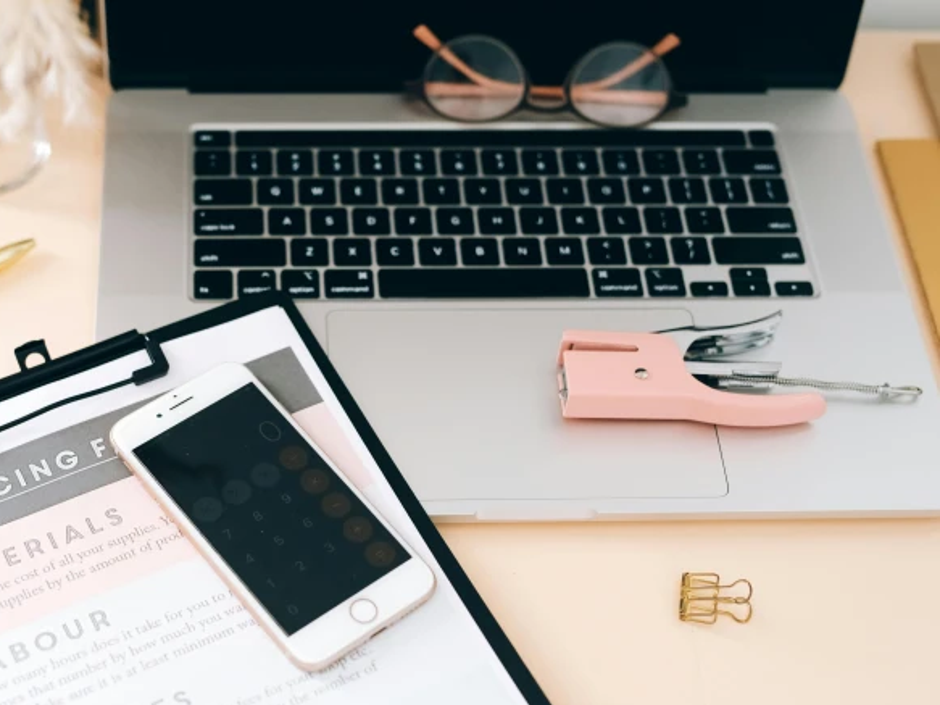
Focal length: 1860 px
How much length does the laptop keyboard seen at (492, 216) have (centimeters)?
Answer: 26.8cm
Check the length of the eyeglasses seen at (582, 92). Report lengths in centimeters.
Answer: 12.0cm
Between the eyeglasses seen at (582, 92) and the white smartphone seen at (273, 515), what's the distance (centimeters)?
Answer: 27.0cm
